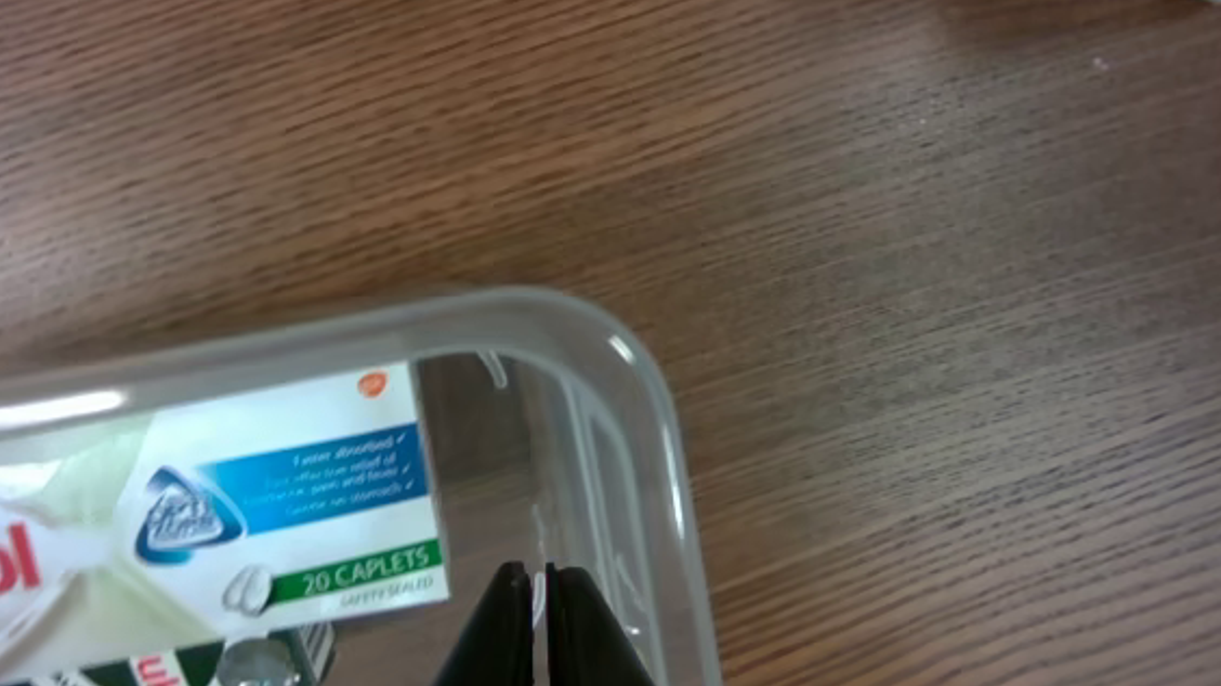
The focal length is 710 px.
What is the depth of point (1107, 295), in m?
0.201
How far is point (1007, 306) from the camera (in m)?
0.198
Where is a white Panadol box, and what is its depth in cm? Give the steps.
Position in the image: (219, 520)
Opposite edges: (116, 417), (162, 647)
Span in the image = √((162 - 116)² + (647 - 417)²) = 235 px
Real span ≈ 4.3 cm
Distance from the camera = focal length × real span / span in the image = 710 × 4.3 / 235 = 13.0 cm
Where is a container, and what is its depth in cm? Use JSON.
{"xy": [546, 405], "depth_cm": 17.9}
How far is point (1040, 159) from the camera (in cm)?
19.1
